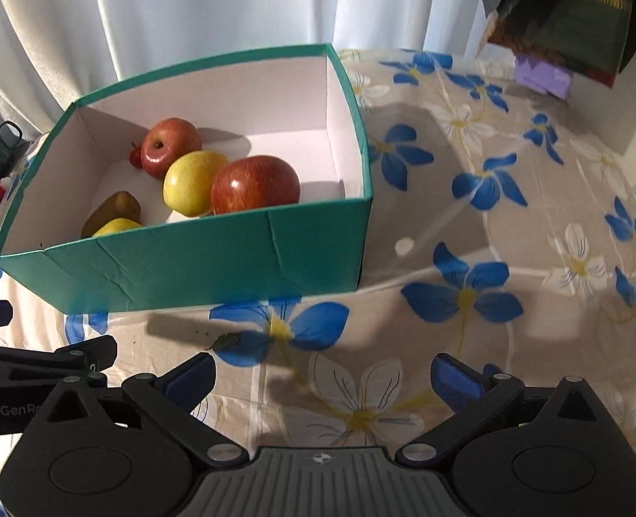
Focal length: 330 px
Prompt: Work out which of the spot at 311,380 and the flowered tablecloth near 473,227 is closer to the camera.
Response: The spot at 311,380.

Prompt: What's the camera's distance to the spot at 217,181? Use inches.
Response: Around 9.4 in.

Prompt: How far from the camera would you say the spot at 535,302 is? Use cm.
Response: Around 24.4 cm.

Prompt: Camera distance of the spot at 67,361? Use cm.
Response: Around 10.7 cm.

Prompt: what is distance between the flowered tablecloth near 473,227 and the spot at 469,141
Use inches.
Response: Around 5.3 in.

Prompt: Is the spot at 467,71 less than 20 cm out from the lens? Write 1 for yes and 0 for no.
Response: 0

